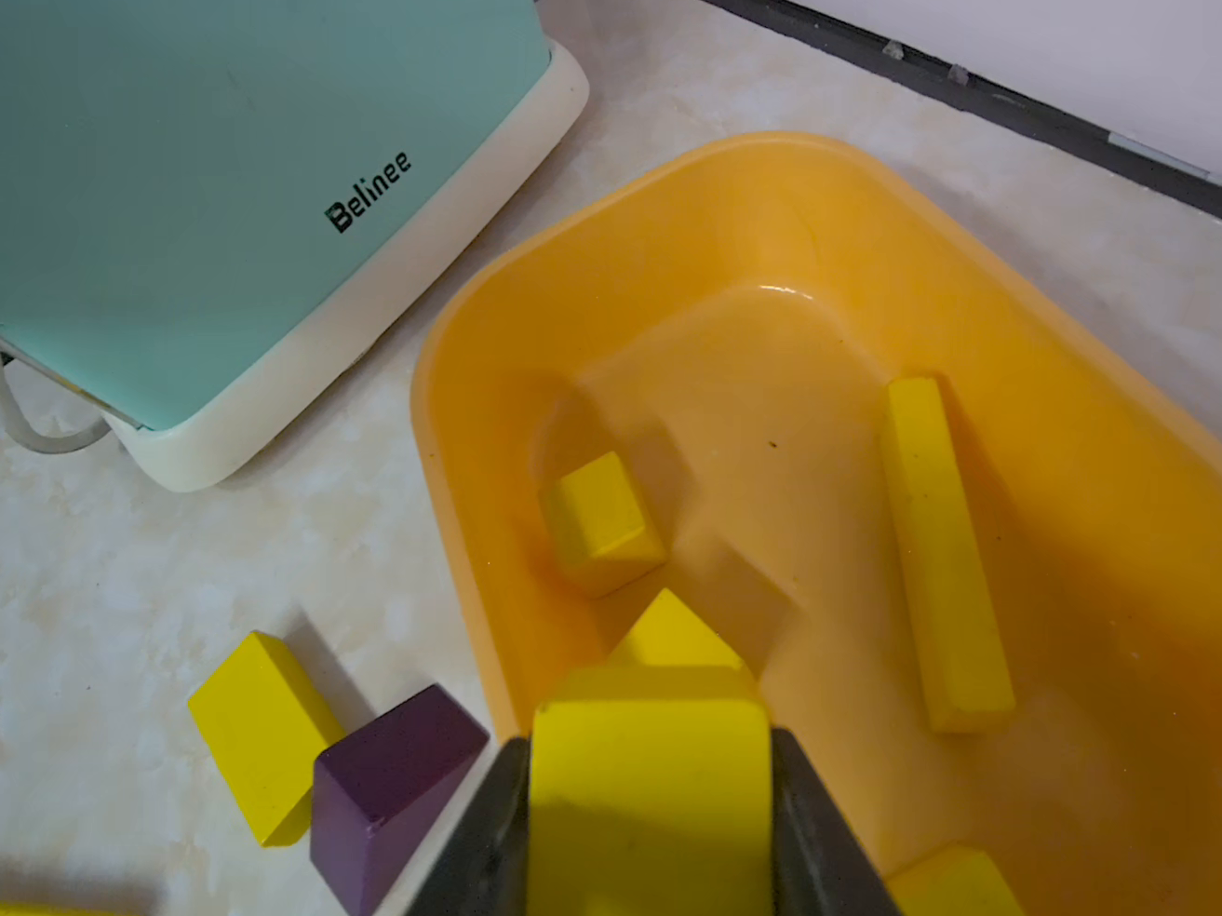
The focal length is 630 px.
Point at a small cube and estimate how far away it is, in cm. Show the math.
Location: (391, 772)
Opposite edges: (321, 754), (430, 827)
Span in pixels = sqrt((430 - 321)^2 + (827 - 754)^2) = 131 px
Actual span ≈ 3.8 cm
Depth = focal length * actual span / span in pixels = 630 * 3.8 / 131 = 18.3 cm
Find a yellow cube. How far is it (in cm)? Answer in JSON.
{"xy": [267, 725], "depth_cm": 20.5}
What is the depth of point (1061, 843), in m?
0.154
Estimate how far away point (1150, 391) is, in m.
0.142
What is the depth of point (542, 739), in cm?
8.0
